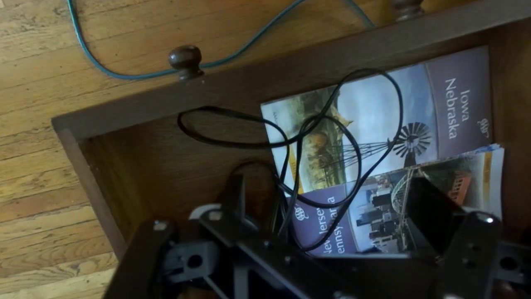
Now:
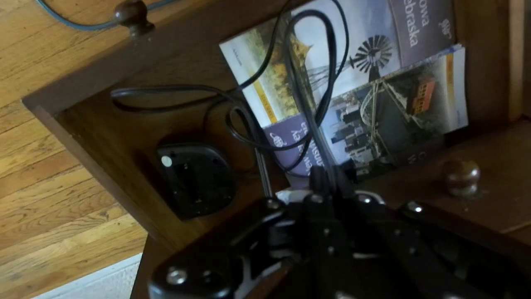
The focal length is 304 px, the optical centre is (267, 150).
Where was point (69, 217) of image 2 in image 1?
[36, 264]
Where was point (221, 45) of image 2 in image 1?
[262, 106]
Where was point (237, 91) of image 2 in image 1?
[268, 153]
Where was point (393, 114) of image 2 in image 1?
hidden
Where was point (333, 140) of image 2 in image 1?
[358, 222]
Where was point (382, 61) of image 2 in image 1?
[419, 148]
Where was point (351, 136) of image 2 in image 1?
[377, 221]
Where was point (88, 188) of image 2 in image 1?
[68, 234]
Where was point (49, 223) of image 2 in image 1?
[11, 267]
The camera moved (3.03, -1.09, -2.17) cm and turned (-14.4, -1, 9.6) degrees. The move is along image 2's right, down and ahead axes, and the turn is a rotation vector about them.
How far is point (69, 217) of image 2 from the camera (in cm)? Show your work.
Match in image 1: (36, 264)
Lens distortion: small
With the camera's turn undone = (36, 264) rotated by (14.4, 1, -9.6) degrees = (74, 215)
Parallax in x = 74 - 69 = 5 px, too small to triangulate
Estimated depth: about 93.9 cm
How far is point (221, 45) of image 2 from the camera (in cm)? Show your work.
Match in image 1: (262, 106)
Lens distortion: small
With the camera's turn undone = (262, 106) rotated by (14.4, 1, -9.6) degrees = (253, 25)
Parallax in x = 253 - 221 = 32 px
Pixels from centre = 253 - 267 = -14 px
Depth = (focal length * move right - pixels from centre * move ahead) / parallax = (304 * 3.03 - (-14) * (-2.17)) / 32 = (921.12 - 30.38) / 32 = 890.74 / 32 = 27.8 cm
